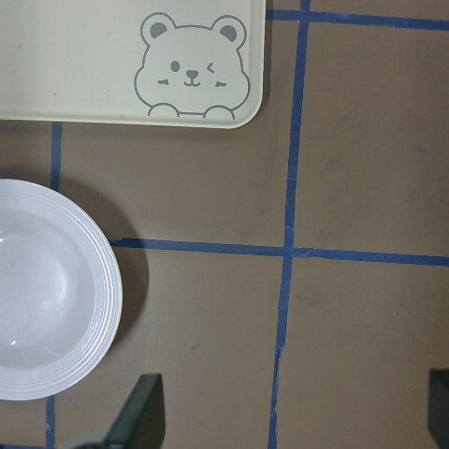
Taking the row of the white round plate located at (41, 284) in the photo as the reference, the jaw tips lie below it.
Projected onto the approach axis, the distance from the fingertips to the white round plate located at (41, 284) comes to 29 cm.
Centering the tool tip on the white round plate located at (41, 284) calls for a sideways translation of 24 cm to the left.
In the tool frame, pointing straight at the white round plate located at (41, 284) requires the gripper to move down.
